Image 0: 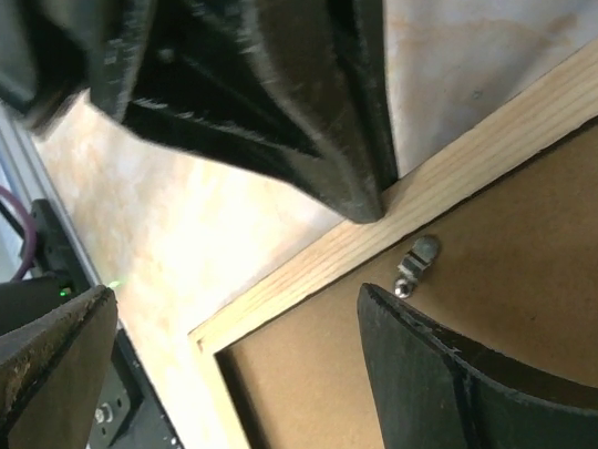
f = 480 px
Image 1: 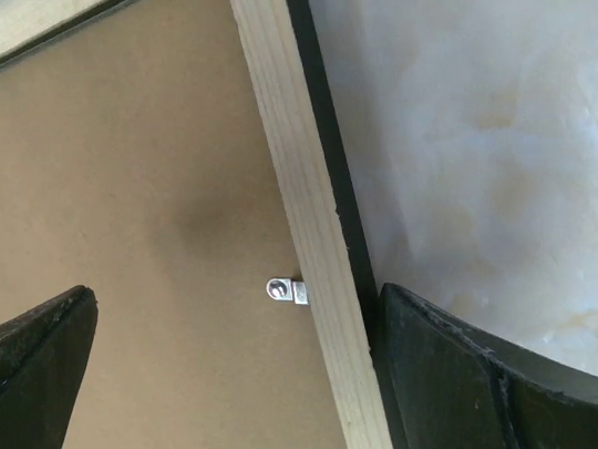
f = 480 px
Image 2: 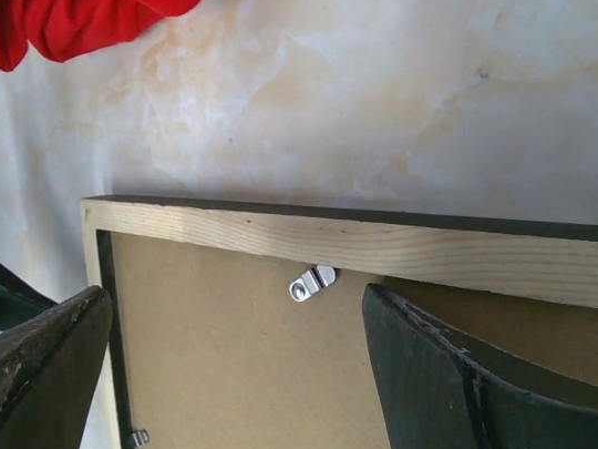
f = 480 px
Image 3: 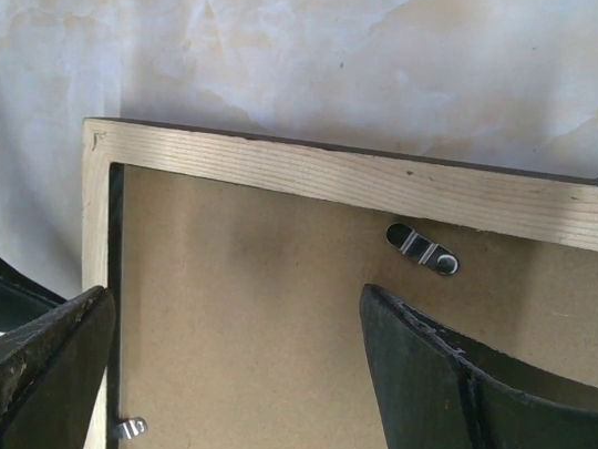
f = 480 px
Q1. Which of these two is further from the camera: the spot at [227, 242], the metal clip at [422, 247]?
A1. The spot at [227, 242]

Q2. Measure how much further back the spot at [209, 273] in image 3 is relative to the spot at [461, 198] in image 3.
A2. 4.8 centimetres

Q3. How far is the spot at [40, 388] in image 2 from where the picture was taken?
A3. 9.2 centimetres

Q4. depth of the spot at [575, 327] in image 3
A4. 13.6 centimetres

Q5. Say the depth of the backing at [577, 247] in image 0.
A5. 12.5 centimetres

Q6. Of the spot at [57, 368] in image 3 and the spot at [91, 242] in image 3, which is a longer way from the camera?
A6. The spot at [91, 242] in image 3

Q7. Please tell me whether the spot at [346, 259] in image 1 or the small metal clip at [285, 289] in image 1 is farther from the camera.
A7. The small metal clip at [285, 289] in image 1

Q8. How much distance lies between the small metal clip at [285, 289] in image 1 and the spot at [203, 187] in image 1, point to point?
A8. 4.6 centimetres

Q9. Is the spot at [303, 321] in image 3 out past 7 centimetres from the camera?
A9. Yes

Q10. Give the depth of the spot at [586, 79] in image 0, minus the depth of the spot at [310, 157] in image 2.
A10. -6.1 centimetres

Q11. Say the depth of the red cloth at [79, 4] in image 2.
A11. 19.2 centimetres

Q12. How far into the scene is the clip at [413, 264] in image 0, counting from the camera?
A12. 15.3 centimetres

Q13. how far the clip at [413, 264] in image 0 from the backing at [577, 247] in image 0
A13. 4.4 centimetres

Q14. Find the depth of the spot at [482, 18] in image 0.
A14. 14.4 centimetres

